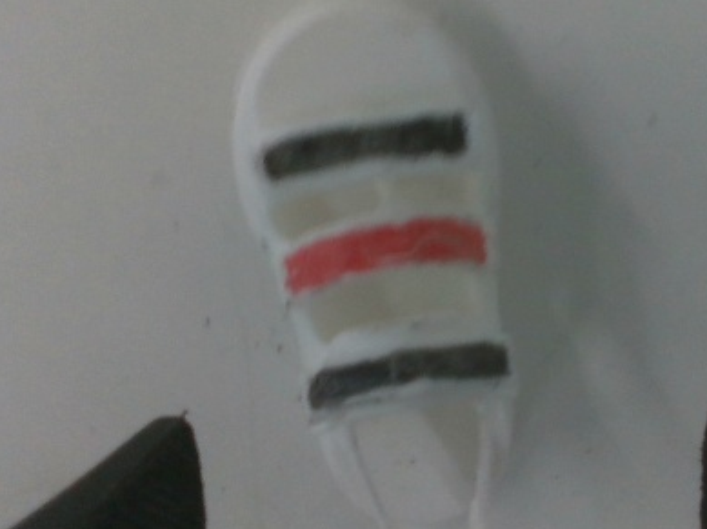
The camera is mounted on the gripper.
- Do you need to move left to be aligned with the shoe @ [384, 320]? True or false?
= True
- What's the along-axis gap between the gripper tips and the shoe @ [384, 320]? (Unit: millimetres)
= 50
